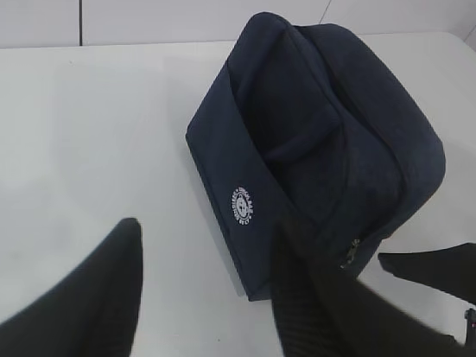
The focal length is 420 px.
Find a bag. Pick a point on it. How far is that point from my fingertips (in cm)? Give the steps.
Where the fingertips would meet: at (207, 247), depth ≈ 12.0 cm
Bag: at (306, 134), depth ≈ 32.9 cm
Forward = object depth - fingertip depth = 32.9 - 12.0 = 20.9 cm
Right of the fingertips ≈ 8.1 cm
Down from the fingertips ≈ -3.3 cm
Distance = √(forward² + right² + down²) = √(20.9² + 8.1² + (-3.3)²) = 22.7 cm
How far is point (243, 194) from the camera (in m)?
0.386
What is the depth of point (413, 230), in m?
0.494
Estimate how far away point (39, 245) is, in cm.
39.2
